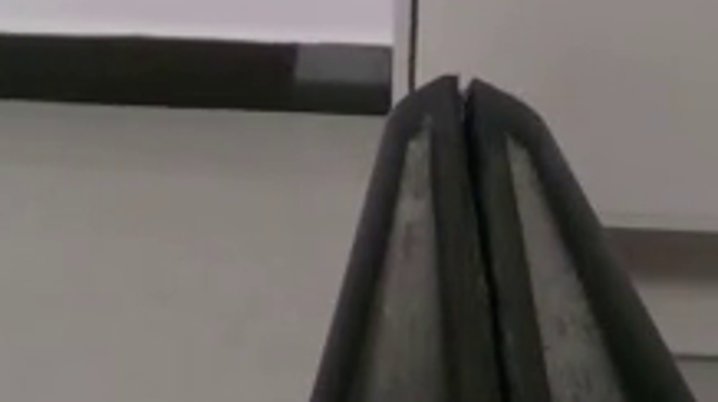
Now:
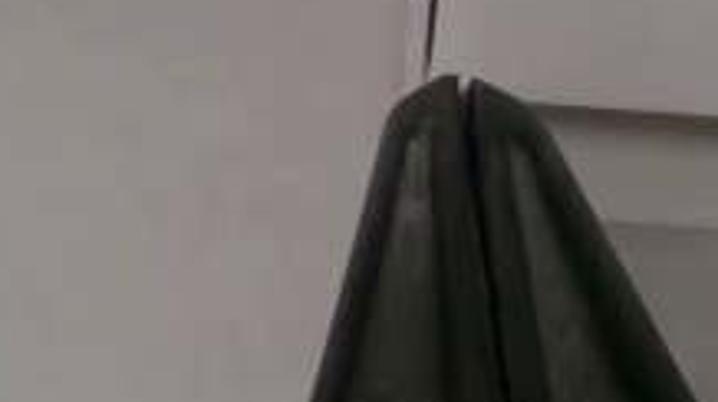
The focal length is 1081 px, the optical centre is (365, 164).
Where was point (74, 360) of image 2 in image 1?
out of view
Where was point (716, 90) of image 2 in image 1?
[630, 203]
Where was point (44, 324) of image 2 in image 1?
out of view
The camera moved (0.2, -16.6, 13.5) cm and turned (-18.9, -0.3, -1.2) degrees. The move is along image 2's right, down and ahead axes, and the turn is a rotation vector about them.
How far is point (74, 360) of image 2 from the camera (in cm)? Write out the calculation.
In image 1: out of view, so can't triangulate
Depth by eye ≈ 64.3 cm
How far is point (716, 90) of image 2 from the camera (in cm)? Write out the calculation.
In image 1: (630, 203)
Lens distortion: small
Corrected for the turn = (630, 203) rotated by (18.9, 0.3, 1.2) degrees = (651, -157)
Parallax in y = -157 - 90 = -247 px
Pixels from centre = -157 - 164 = -321 px
Depth = (focal length × move down - pixels from centre × move ahead) / parallax = (1081 × (-16.6) - (-321) × 13.5) / (-247) = (-17944.6 - (-4333.5)) / (-247) = -13611.1 / (-247) = 55.1 cm
